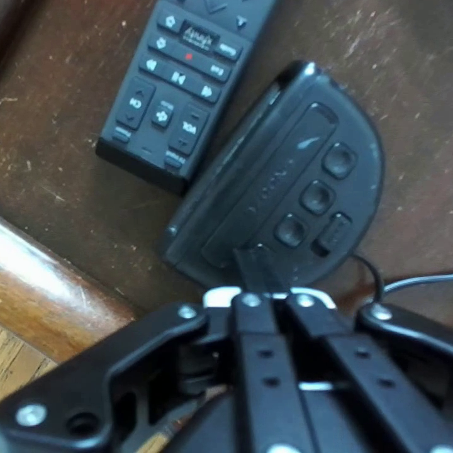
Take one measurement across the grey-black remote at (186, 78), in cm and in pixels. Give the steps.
Actual size ~ 4.2 cm
Endpoints: (135, 54), (226, 97)
Size in pixels = sqrt((226 - 135)**2 + (97 - 54)**2) = 101 px
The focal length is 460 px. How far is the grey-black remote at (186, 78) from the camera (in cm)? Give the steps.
Distance = focal length * actual size / size in pixels = 460 * 4.2 / 101 = 19.1 cm
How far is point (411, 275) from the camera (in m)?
0.210
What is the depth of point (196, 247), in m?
0.177
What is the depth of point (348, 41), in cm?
20.0
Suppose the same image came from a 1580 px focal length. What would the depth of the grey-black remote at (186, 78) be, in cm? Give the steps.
Distance = focal length * actual size / size in pixels = 1580 * 4.2 / 101 = 65.7 cm
